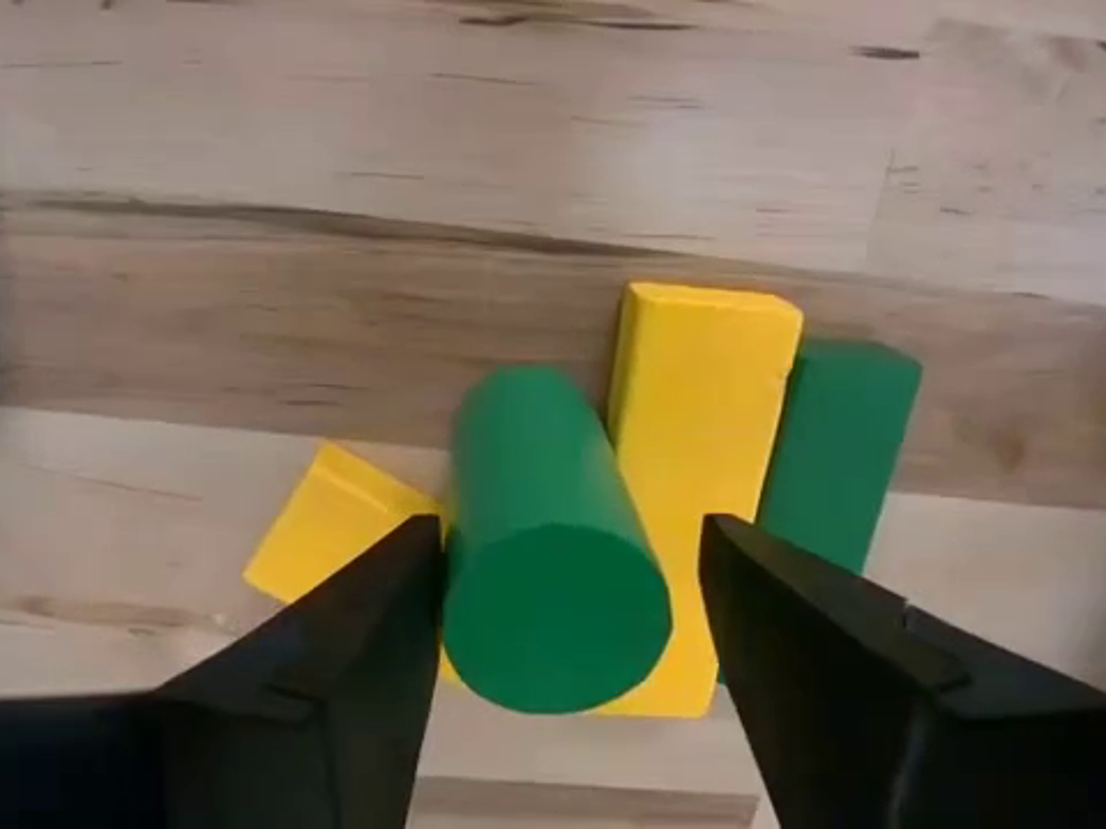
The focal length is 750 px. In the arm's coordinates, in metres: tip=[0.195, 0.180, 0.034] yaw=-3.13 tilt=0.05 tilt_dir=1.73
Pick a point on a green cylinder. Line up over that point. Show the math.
Green cylinder: pixel (542, 551)
Going straight down, the gripper lands at: (586, 543)
Offset right in the image ≈ -0.007 m
Offset up in the image ≈ 0.010 m
Image right, in the arm's axes = (cos(yaw), sin(yaw)) = (cos(-3.13), sin(-3.13)) = (-1.000, -0.012)
Image up, in the arm's axes = (-sin(yaw), cos(yaw)) = (0.012, -1.000)
Move = offset right × image right + offset up × image up = -0.007 × (-1.000, -0.012) + 0.010 × (0.012, -1.000) = (0.007, -0.010) m
Target = tip + move = (0.195, 0.180) + (0.007, -0.010) = (0.202, 0.170) m
Distance to move = √(0.007² + (-0.010)²) = 0.012 m
Lined up already (within 0.02 m)? 0.012 < 0.02, so yes
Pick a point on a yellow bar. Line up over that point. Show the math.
Yellow bar: pixel (703, 392)
Going straight down, the gripper lands at: (586, 543)
Offset right in the image ≈ 0.022 m
Offset up in the image ≈ 0.012 m
Image right, in the arm's axes = (cos(yaw), sin(yaw)) = (cos(-3.13), sin(-3.13)) = (-1.000, -0.012)
Image up, in the arm's axes = (-sin(yaw), cos(yaw)) = (0.012, -1.000)
Move = offset right × image right + offset up × image up = 0.022 × (-1.000, -0.012) + 0.012 × (0.012, -1.000) = (-0.022, -0.012) m
Target = tip + move = (0.195, 0.180) + (-0.022, -0.012) = (0.173, 0.168) m
Distance to move = √((-0.022)² + (-0.012)²) = 0.025 m
Lined up already (within 0.02 m)? 0.025 ≥ 0.02, so no
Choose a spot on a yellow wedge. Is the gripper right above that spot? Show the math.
Yellow wedge: pixel (326, 519)
Going straight down, the gripper lands at: (586, 543)
Offset right in the image ≈ -0.045 m
Offset up in the image ≈ -0.013 m (as if seen from straight overhead; perspective puts the point's pixel above the landing spot)
Image right, in the arm's axes = (cos(yaw), sin(yaw)) = (cos(-3.13), sin(-3.13)) = (-1.000, -0.012)
Image up, in the arm's axes = (-sin(yaw), cos(yaw)) = (0.012, -1.000)
Move = offset right × image right + offset up × image up = -0.045 × (-1.000, -0.012) + (-0.013) × (0.012, -1.000) = (0.045, 0.014) m
Target = tip + move = (0.195, 0.180) + (0.045, 0.014) = (0.240, 0.194) m
Distance to move = √(0.045² + 0.014²) = 0.047 m
Lined up (within 0.02 m)? 0.047 ≥ 0.02, so no
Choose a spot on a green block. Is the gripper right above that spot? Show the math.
Green block: pixel (839, 450)
Going straight down, the gripper lands at: (586, 543)
Offset right in the image ≈ 0.049 m
Offset up in the image ≈ 0.000 m
Image right, in the arm's axes = (cos(yaw), sin(yaw)) = (cos(-3.13), sin(-3.13)) = (-1.000, -0.012)
Image up, in the arm's axes = (-sin(yaw), cos(yaw)) = (0.012, -1.000)
Move = offset right × image right + offset up × image up = 0.049 × (-1.000, -0.012) + 0.000 × (0.012, -1.000) = (-0.049, -0.001) m
Target = tip + move = (0.195, 0.180) + (-0.049, -0.001) = (0.146, 0.179) m
Distance to move = √((-0.049)² + (-0.001)²) = 0.049 m
Lined up (within 0.02 m)? 0.049 ≥ 0.02, so no
